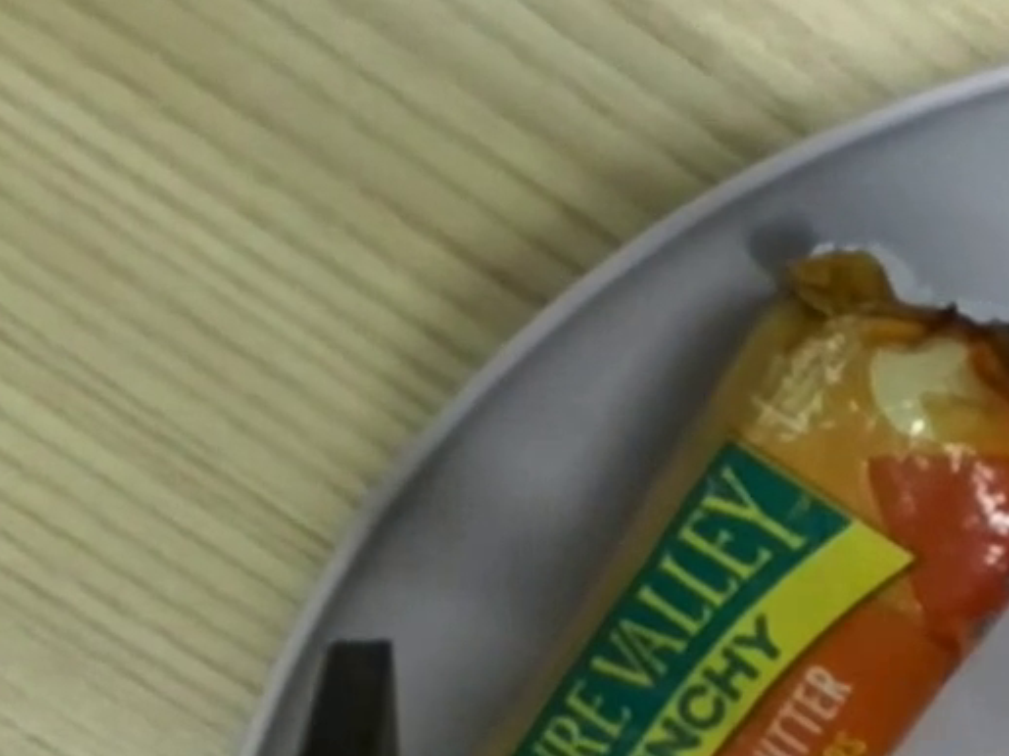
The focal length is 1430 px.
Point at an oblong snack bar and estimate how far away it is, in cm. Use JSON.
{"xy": [868, 492], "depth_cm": 15.9}
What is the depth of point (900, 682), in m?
0.162
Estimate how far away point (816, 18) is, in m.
0.175
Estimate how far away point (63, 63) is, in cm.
17.9
